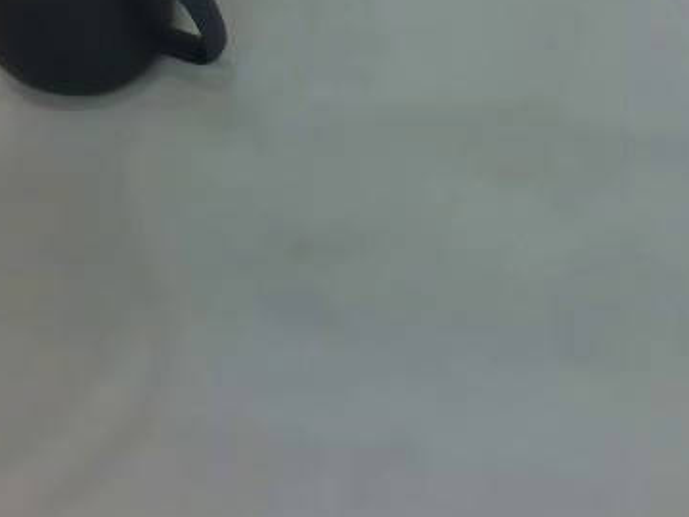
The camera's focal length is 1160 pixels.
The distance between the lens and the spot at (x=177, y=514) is 48.6cm.
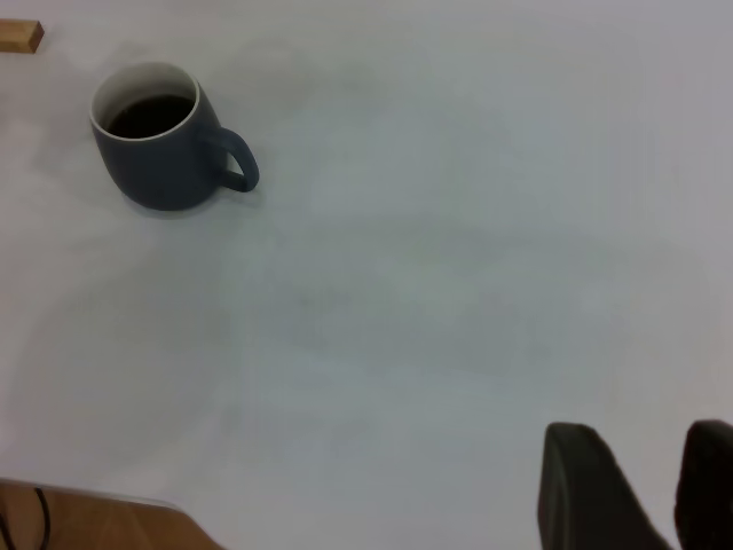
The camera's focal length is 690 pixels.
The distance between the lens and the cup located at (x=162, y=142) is 51.0cm.
